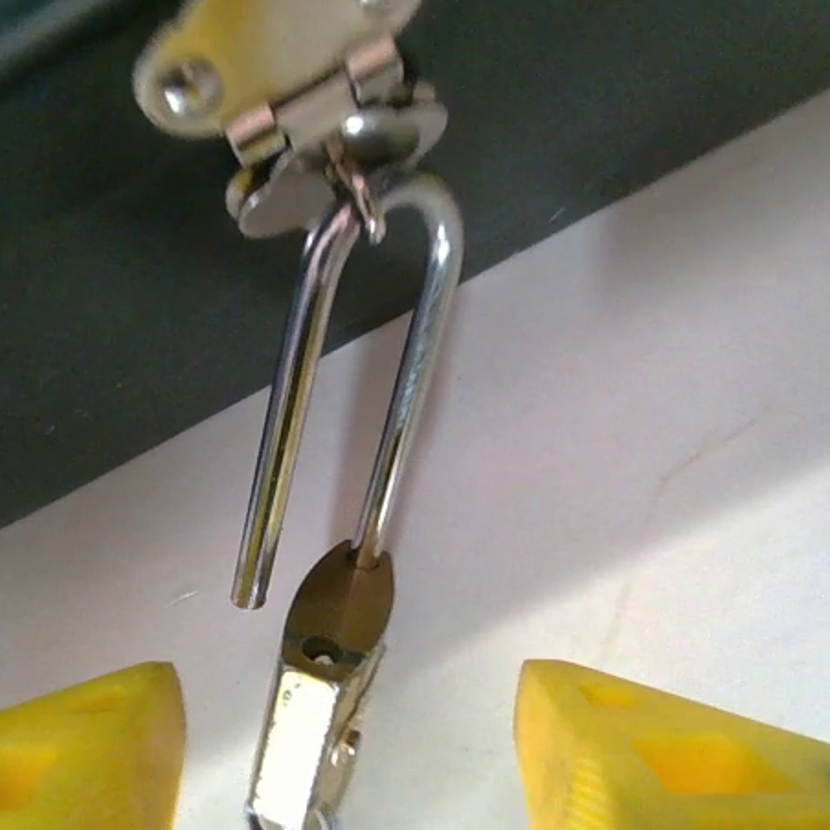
Query: Would the jaws have to travel up or down in the wrist-cam image to be aimed directly at the thin silver shackle at (399,432)?
Result: up
Query: Find the left/right offset of the thin silver shackle at (399,432) relative to the tips of the gripper.
Result: right by 8 mm
Query: Approach-axis distance from fingertips to the thin silver shackle at (399,432), please.
Result: 28 mm
